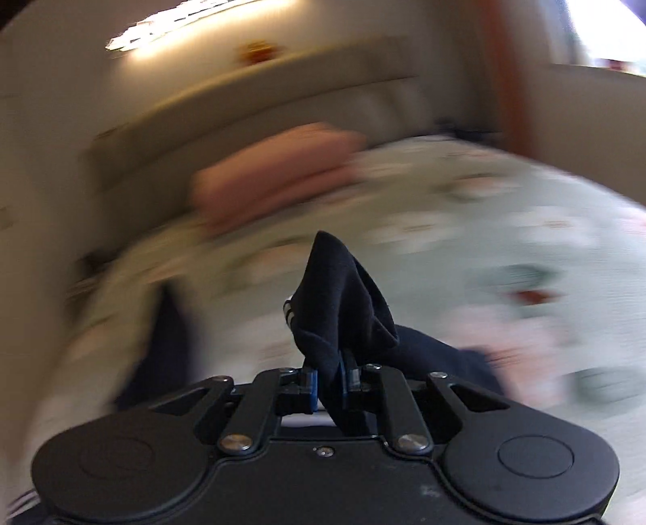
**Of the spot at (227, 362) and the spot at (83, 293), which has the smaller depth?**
the spot at (227, 362)

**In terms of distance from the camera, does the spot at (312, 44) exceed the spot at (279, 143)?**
yep

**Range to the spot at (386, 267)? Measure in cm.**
53.9 centimetres

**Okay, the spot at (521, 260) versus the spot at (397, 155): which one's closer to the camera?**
the spot at (521, 260)

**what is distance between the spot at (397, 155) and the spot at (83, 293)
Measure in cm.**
178.7 centimetres

